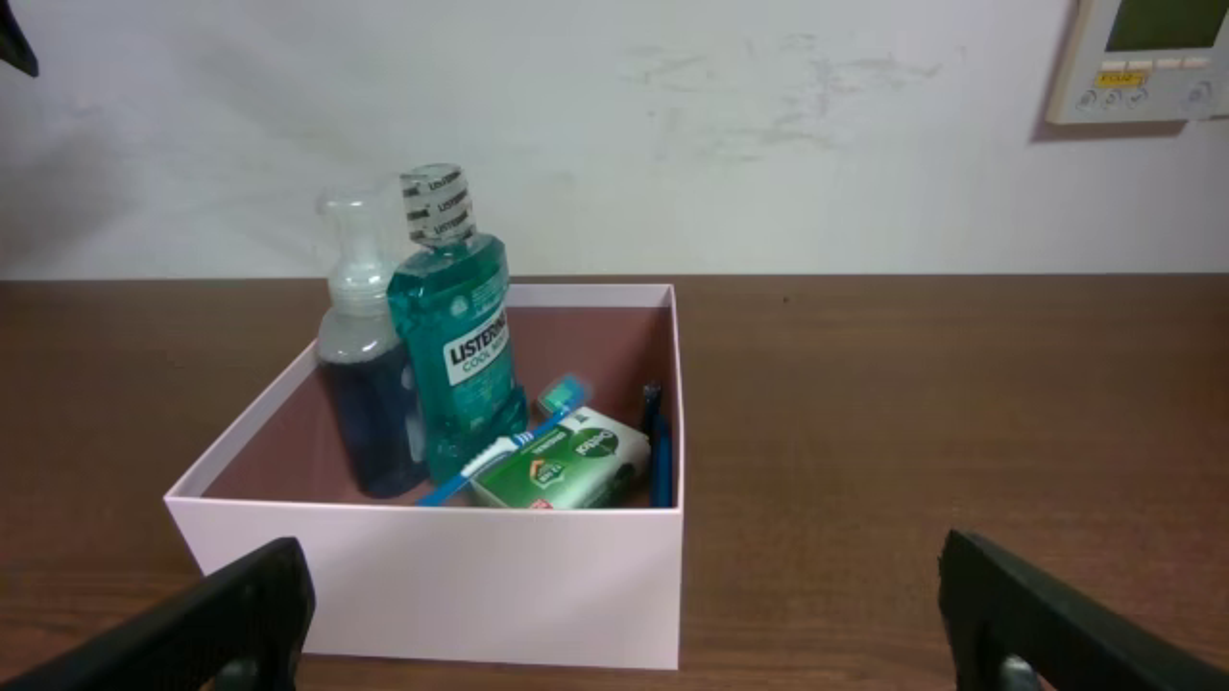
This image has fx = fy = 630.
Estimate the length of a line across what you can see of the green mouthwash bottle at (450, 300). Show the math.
Physical span: about 15.5 cm
Opposite edges: (431, 165), (472, 456)
Apparent span = sqrt((472 - 431)^2 + (456 - 165)^2) = 294 px
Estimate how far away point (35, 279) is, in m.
0.67
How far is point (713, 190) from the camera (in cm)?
58.3
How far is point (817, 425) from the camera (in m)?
0.40
